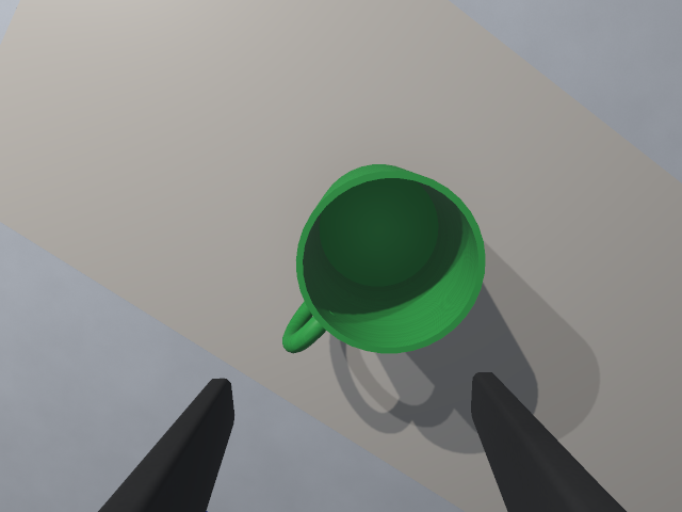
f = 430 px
Which object, point (46, 76) or point (542, 420), has more distance to the camera?
Point (542, 420)
Which object, point (59, 462) or the mug at (386, 262), has more distance to the camera?
Point (59, 462)
Depth reading at point (1, 113)?
About 273 millimeters
Find the distance between point (318, 164) and the camera.
About 275 millimeters
Estimate the camera's range to point (190, 289).
About 297 millimeters
I'm wondering how far the mug at (386, 262) is from point (59, 462).
About 299 millimeters
Please report the distance between the lens and point (67, 187).
About 283 millimeters
